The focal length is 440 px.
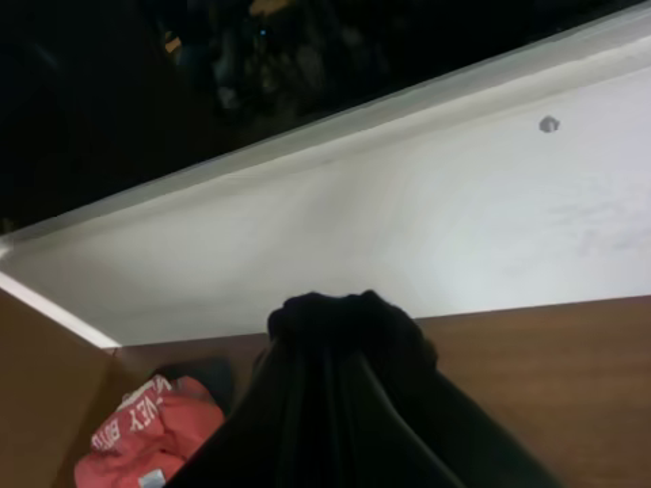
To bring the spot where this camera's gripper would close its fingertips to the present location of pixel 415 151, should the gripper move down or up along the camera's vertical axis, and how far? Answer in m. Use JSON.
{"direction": "up", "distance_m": 0.139}

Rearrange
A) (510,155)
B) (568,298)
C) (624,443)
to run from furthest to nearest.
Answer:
(568,298) → (624,443) → (510,155)

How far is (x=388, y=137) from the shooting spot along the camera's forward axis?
1.606 feet

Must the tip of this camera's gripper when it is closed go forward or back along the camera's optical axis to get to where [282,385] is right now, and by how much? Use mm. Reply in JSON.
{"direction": "back", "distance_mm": 25}

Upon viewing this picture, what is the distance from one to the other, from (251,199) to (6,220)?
62.8cm

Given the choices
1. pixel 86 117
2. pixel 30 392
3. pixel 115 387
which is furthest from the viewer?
pixel 115 387

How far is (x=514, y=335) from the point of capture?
0.67 metres

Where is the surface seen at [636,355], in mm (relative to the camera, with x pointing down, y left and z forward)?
(146, -406, 580)

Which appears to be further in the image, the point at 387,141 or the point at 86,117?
the point at 86,117

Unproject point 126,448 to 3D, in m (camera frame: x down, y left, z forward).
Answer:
(0.344, 0.334, 0.728)

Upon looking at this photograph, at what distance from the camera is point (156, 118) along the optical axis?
95.9 centimetres

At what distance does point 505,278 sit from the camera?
0.64 m

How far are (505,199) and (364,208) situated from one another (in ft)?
0.56

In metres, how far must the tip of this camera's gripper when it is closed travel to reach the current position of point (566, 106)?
0.43

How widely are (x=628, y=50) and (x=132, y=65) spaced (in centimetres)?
91.9

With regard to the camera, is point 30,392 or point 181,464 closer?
point 181,464

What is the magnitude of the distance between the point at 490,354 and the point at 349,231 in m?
0.29

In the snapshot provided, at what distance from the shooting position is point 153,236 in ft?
2.37

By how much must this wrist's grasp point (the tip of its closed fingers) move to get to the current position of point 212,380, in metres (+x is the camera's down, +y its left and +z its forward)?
(0.227, 0.214, 0.743)

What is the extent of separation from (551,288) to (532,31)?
1.173ft

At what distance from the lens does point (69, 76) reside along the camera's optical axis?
0.84m

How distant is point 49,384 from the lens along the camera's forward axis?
38.28 inches

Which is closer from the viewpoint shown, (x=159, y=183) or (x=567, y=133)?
(x=567, y=133)

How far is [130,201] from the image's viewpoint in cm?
68.1

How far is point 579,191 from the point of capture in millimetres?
498

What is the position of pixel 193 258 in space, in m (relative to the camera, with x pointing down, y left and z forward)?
(0.025, 0.227, 0.751)

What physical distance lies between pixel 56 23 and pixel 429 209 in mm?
790
